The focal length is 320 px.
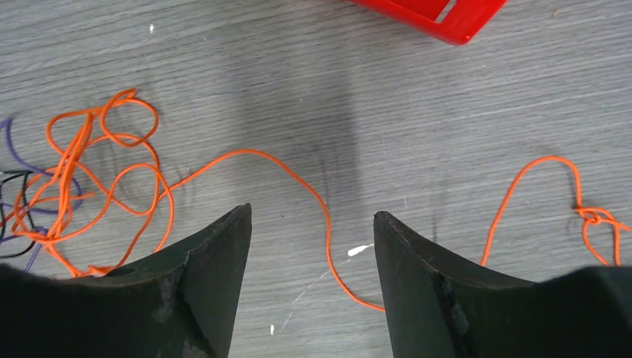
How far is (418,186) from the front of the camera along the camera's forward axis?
18.2cm

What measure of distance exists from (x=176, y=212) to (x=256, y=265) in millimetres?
58

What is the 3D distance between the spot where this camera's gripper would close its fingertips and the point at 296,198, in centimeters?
3.9

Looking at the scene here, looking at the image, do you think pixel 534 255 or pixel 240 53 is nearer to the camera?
pixel 240 53

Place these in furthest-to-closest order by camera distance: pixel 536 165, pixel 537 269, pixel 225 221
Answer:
pixel 537 269 > pixel 536 165 > pixel 225 221

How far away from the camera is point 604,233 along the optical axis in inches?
7.43

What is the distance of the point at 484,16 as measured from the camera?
116 mm

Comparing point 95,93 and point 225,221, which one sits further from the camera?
point 95,93

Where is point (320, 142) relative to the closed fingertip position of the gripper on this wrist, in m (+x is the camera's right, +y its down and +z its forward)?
(0.004, -0.037, 0.026)

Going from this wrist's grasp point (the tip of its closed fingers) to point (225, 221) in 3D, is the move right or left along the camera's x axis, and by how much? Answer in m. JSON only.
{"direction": "left", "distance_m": 0.032}

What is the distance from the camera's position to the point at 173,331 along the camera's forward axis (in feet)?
0.234

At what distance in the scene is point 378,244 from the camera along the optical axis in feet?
0.461

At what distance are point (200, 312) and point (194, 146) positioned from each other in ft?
0.367

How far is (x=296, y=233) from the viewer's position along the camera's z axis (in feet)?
0.638

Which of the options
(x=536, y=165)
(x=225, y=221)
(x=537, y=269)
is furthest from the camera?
(x=537, y=269)

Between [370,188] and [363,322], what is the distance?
96 millimetres

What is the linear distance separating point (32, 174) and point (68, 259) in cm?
5.8

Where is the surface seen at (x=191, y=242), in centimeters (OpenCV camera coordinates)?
(-4.0, 1.9, 10.0)

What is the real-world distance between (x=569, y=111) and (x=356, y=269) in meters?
0.145

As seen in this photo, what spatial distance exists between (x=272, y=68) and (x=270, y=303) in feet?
0.482

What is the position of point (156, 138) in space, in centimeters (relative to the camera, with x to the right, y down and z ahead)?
(-8.9, -2.3, 17.7)

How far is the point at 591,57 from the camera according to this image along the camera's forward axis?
157 millimetres

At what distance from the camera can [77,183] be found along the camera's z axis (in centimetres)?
18.6

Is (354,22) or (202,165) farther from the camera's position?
(202,165)

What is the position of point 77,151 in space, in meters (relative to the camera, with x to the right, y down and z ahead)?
(-0.117, -0.014, 0.155)

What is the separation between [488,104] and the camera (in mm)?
166

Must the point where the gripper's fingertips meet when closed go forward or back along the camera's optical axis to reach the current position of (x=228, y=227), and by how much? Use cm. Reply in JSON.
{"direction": "back", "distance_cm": 3.4}
